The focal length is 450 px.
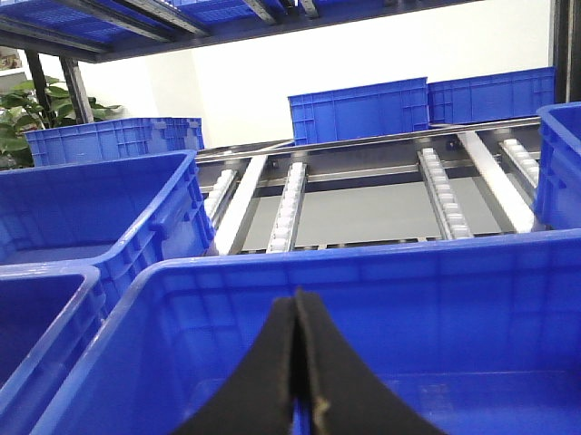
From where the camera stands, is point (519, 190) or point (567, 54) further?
point (567, 54)

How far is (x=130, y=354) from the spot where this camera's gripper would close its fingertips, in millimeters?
322

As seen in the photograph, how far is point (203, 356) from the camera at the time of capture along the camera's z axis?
496mm

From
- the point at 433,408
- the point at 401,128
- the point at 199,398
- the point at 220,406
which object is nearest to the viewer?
the point at 220,406

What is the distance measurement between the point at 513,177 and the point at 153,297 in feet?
2.550

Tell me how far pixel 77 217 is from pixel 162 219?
1.111ft

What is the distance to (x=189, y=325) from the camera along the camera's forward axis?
47.5cm

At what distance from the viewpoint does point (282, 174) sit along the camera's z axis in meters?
1.112

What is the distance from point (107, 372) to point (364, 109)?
1.223 metres

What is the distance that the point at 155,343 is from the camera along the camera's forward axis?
1.430 ft

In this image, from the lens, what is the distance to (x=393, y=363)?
18.61 inches

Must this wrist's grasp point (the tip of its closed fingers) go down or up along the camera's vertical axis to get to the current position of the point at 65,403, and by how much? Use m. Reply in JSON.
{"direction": "down", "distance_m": 0.105}

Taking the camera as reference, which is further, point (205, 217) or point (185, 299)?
point (205, 217)

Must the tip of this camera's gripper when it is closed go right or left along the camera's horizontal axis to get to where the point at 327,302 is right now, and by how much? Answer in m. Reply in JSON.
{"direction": "right", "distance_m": 0.036}

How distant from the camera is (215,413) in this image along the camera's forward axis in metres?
0.067

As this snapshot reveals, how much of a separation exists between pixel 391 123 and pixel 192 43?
3.552 ft

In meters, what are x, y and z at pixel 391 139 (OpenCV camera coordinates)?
(0.248, -0.163, 1.067)

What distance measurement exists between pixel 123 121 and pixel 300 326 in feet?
5.205

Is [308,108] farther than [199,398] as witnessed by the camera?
Yes

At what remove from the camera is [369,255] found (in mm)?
411

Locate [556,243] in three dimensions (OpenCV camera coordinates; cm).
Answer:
(23.1, 3.1, 38.7)

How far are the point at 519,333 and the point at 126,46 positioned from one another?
2058mm

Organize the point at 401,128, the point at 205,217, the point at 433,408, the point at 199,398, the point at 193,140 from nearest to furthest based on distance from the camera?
the point at 433,408
the point at 199,398
the point at 205,217
the point at 401,128
the point at 193,140

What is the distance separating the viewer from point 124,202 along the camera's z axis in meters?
0.808

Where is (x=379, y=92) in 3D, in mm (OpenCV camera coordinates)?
(287, -360, 1407)

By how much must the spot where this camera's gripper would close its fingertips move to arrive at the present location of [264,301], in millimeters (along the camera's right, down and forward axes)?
(-26, 63, 334)

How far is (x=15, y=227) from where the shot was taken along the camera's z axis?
2.831 feet
